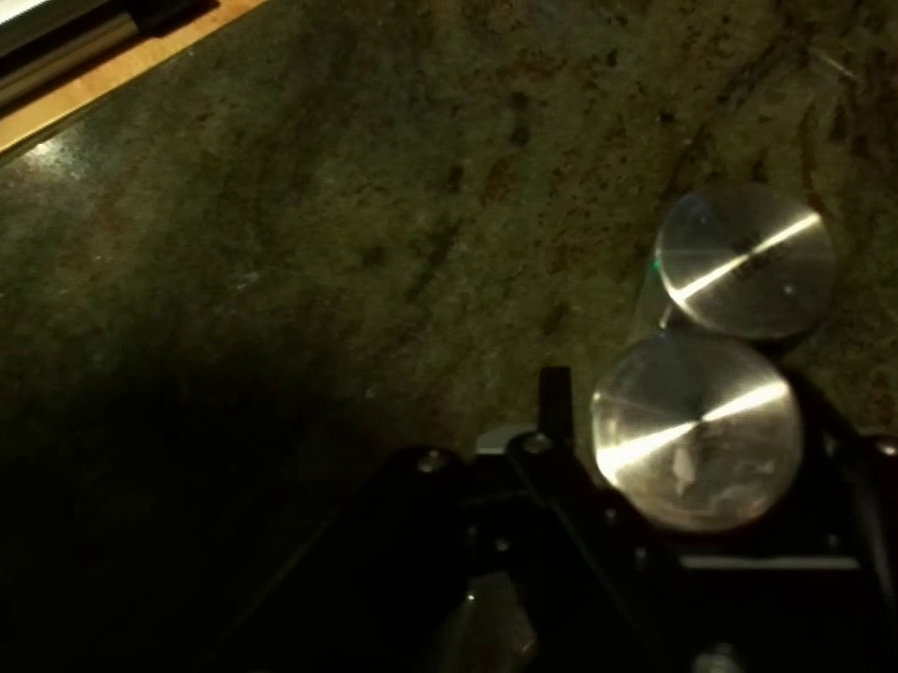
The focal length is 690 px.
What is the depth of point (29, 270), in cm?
25.4
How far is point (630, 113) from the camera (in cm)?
29.1
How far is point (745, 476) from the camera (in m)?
0.13
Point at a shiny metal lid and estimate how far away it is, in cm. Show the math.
Pixel: (698, 426)
Opposite edges: (620, 359), (775, 501)
Apparent size = sqrt((775 - 620)^2 + (501 - 359)^2) = 210 px
Real size ≈ 4.2 cm
Depth = focal length * real size / apparent size = 690 * 4.2 / 210 = 13.8 cm
